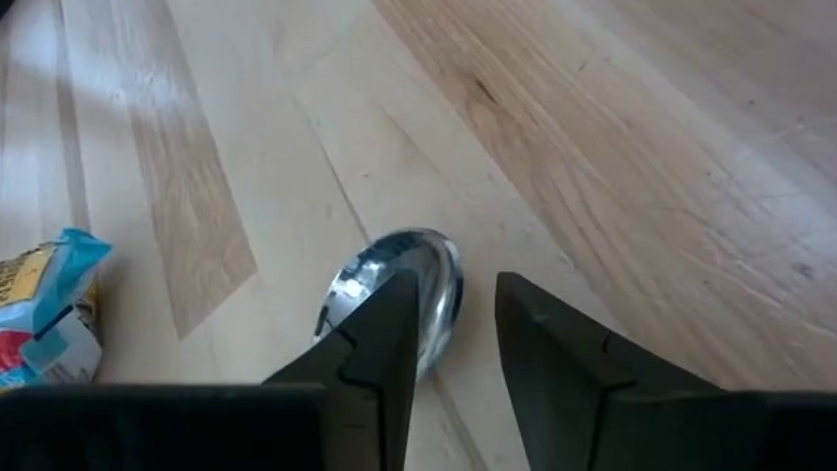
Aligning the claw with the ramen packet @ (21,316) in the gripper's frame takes 153 millimetres to the left and 41 millimetres down.
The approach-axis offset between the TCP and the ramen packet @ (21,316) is 50 millimetres.
